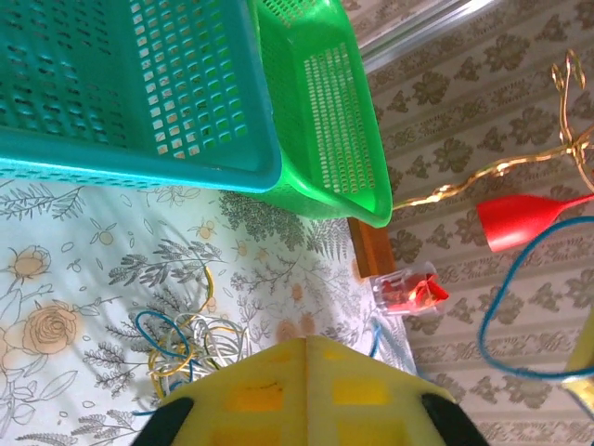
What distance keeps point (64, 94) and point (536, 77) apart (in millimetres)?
685

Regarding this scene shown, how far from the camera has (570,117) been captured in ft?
1.90

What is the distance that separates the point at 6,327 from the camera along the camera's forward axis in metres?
0.19

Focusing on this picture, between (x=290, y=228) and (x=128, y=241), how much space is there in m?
0.21

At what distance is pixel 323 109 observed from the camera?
539 mm

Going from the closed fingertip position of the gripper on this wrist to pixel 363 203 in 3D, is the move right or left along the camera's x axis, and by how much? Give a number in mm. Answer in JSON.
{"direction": "right", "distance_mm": 80}

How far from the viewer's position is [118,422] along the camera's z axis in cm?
21.7

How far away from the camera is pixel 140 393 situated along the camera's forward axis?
23.3 cm

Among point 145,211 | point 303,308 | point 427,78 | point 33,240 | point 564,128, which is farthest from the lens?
point 427,78

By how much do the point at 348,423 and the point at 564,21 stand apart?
0.77 meters

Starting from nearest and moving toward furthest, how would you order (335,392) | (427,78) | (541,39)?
(335,392), (541,39), (427,78)

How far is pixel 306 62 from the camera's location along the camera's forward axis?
22.39 inches

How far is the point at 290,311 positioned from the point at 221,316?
0.325ft

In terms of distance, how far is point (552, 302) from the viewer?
0.59 m

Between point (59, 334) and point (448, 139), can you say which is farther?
point (448, 139)

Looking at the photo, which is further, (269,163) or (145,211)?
(145,211)

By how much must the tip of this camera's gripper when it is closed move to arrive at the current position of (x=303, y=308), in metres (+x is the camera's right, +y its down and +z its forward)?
(0.002, 0.062, 0.317)

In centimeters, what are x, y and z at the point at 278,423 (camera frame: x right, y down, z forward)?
(-0.3, 3.2, 5.8)

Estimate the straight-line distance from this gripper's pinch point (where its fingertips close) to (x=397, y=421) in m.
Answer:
0.04

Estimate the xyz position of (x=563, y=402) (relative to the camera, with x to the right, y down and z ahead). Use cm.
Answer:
(42.7, 29.0, 58.0)

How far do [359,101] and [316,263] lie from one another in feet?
0.79

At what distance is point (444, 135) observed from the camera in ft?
2.25

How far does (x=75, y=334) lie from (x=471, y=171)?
25.65 inches

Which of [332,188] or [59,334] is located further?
[332,188]

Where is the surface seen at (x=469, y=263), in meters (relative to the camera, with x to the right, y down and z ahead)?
(0.309, 0.073, 0.658)

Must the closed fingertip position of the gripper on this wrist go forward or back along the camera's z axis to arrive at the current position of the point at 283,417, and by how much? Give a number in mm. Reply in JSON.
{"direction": "back", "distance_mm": 35}

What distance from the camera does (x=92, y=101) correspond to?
25.9 centimetres
